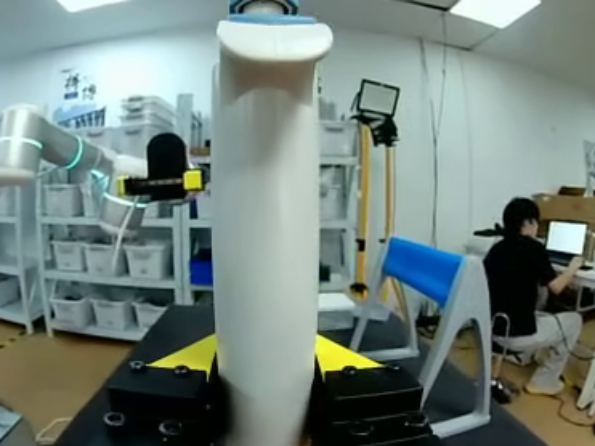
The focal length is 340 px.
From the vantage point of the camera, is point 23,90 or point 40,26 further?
point 23,90

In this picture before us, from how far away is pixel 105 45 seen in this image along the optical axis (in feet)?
8.018

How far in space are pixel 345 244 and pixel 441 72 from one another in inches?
73.49

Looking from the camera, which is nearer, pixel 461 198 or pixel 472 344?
pixel 472 344

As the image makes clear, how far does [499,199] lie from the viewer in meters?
2.916

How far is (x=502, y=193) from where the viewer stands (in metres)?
2.917

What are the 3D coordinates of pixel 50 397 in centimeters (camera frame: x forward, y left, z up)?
(133.3, 135.3, -100.1)

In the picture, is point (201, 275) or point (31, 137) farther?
point (201, 275)

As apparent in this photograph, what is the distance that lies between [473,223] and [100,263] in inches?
124.90

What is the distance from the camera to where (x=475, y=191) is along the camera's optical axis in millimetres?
2882

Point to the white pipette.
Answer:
[267,241]

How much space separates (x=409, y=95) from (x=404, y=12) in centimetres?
75.6

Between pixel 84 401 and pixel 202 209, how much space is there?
56.34 inches

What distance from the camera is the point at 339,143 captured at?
86.21 inches

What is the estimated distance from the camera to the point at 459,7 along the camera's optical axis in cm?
204.2

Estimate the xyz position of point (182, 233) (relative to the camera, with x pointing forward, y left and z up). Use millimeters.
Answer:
(2116, 749, -70)

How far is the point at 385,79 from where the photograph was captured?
2.727 m

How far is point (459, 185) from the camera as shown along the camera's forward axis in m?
2.861
